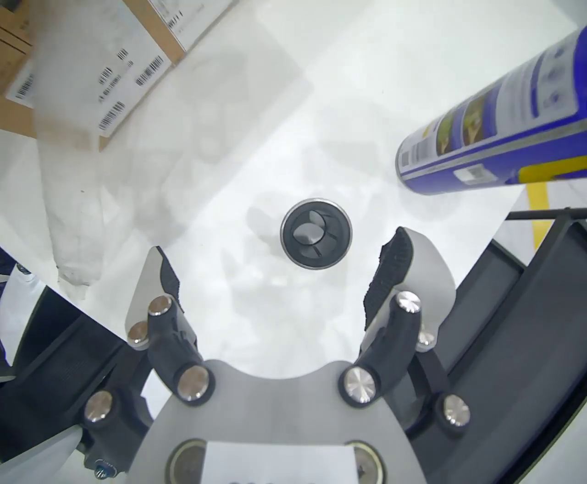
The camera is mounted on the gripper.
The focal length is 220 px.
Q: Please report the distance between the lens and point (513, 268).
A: 74.3 cm, roughly.
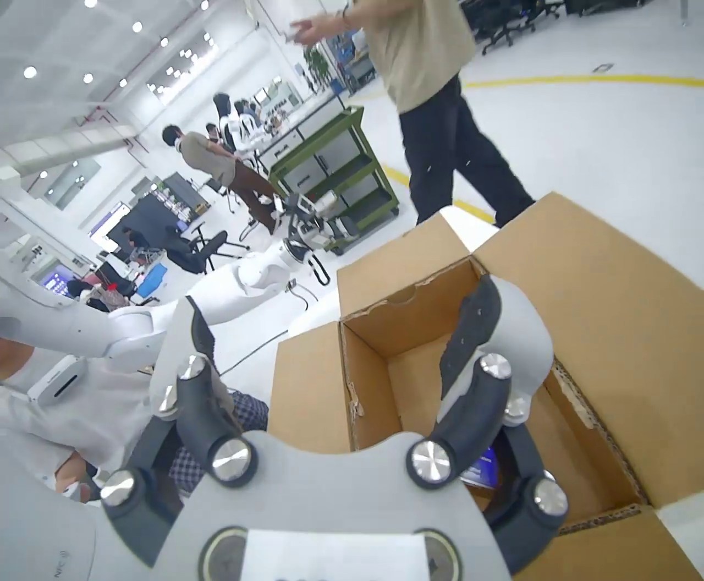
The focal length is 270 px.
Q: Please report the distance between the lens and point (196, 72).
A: 514.1 cm, roughly.
